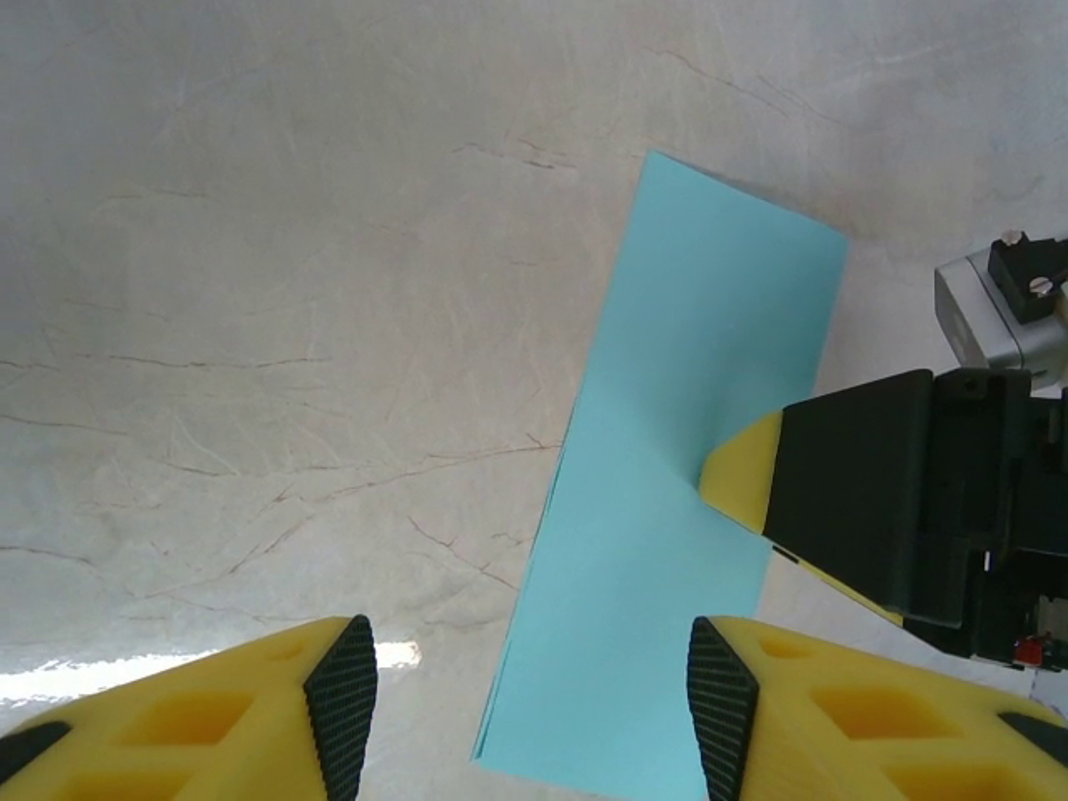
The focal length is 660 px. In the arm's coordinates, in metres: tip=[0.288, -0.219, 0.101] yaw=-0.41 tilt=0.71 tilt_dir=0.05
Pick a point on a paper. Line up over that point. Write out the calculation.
Paper: at (725, 282)
Spot straight below the gripper: (315, 507)
Offset right in the image: about 0.149 m
Offset up in the image: about 0.054 m
Image right, in the arm's axes = (cos(yaw), sin(yaw)) = (cos(-0.41), sin(-0.41)) = (0.917, -0.399)
Image up, in the arm's axes = (-sin(yaw), cos(yaw)) = (0.399, 0.917)
Move = offset right * image right + offset up * image up = 0.149 * (0.917, -0.399) + 0.054 * (0.399, 0.917) = (0.158, -0.010) m
Goal = tip + move = (0.288, -0.219) + (0.158, -0.010) = (0.446, -0.229) m
Length of the move = sqrt(0.158^2 + (-0.010)^2) = 0.158 m
Lined up already (within 0.02 m)? 0.158 >= 0.02, so no
